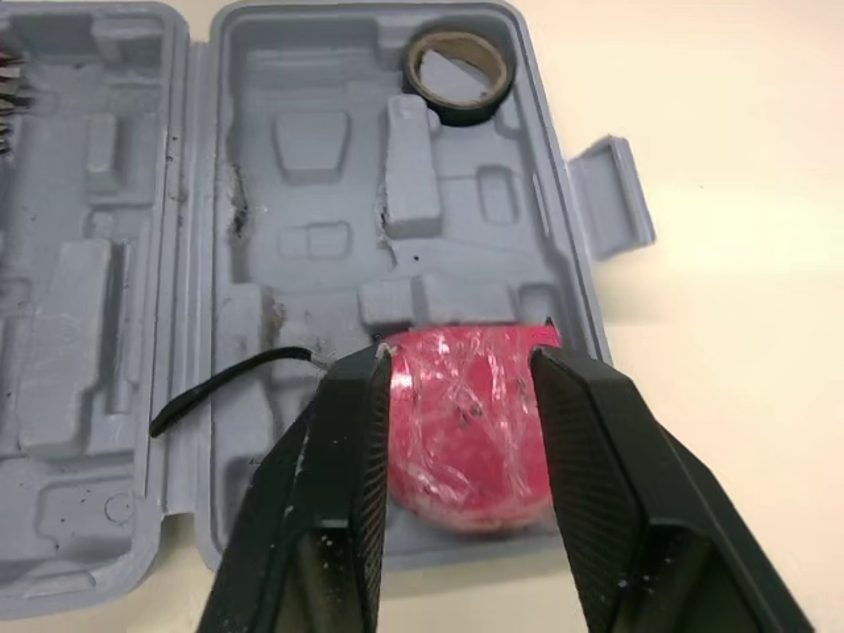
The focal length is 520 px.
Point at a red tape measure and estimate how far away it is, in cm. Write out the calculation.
Pixel: (462, 434)
Endpoints: (474, 326), (474, 532)
Apparent size = 532 - 326 = 206 px
Actual size: about 5.7 cm
Depth = focal length * actual size / apparent size = 520 * 5.7 / 206 = 14.4 cm
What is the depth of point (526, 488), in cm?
13.2
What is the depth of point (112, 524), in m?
0.143
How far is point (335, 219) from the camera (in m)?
0.183
